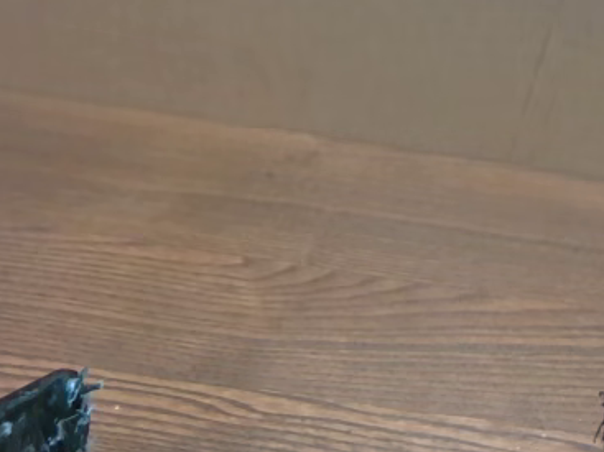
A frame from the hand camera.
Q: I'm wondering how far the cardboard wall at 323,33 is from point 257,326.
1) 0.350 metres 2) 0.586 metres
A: 1)
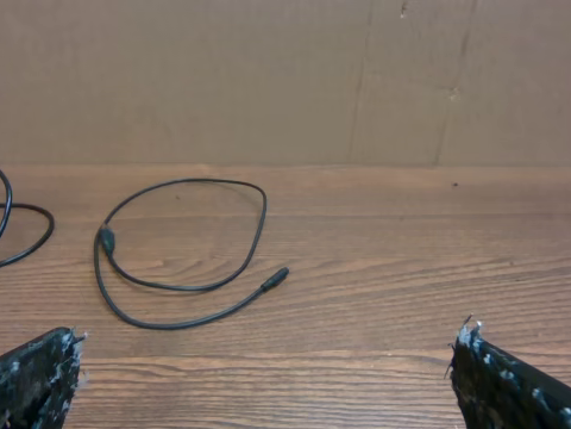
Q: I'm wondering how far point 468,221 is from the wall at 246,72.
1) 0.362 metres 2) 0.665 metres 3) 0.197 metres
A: 1)
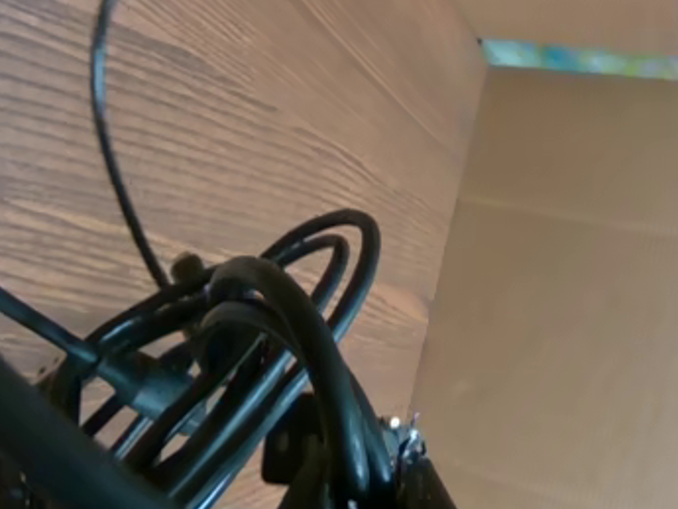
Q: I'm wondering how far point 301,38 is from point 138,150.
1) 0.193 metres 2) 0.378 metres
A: 1)
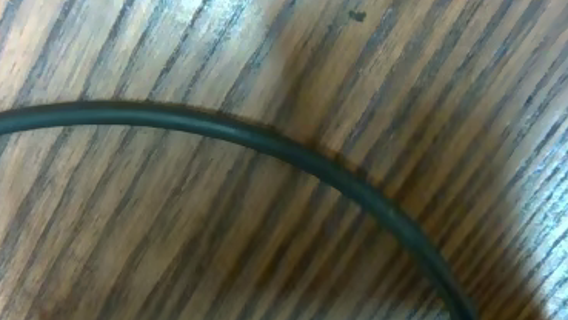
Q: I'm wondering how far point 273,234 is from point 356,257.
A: 0.016 metres
